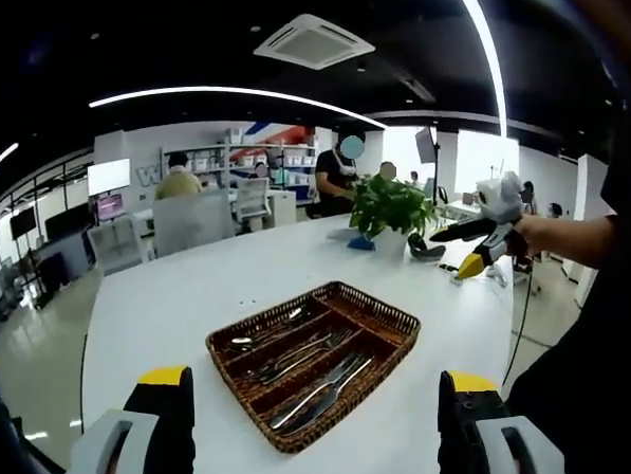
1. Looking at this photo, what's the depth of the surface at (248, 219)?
119.4 inches.
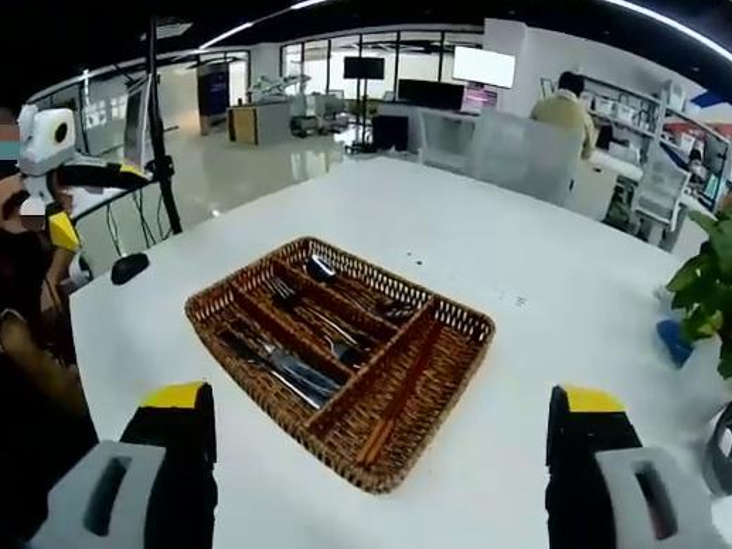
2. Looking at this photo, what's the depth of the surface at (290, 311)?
16.9 inches.
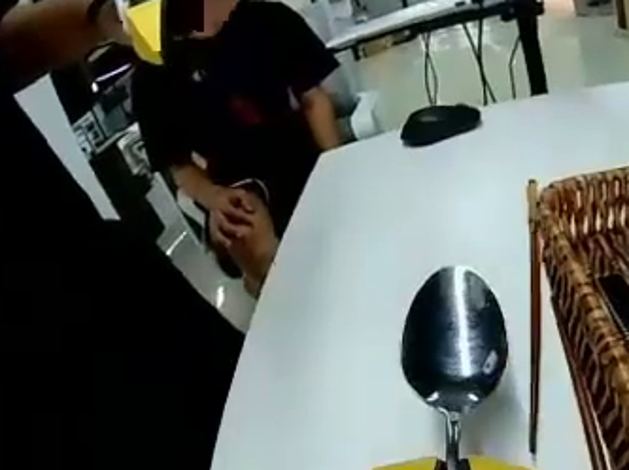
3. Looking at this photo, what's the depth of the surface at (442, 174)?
14.7 inches.
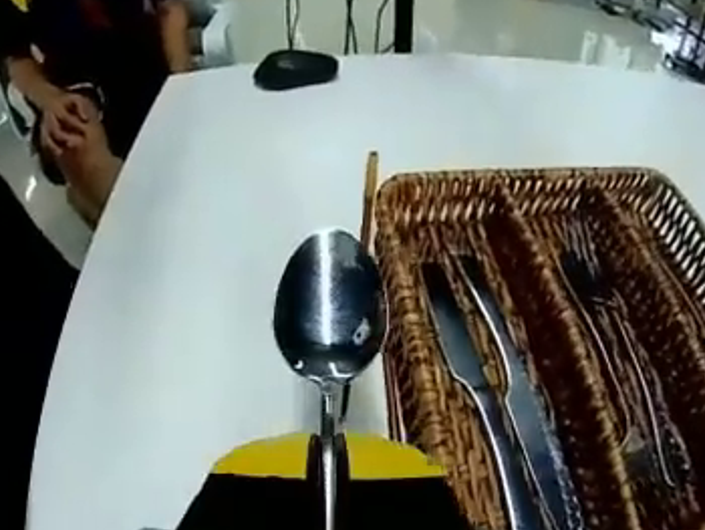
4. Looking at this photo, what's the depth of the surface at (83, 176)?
24.9 inches.
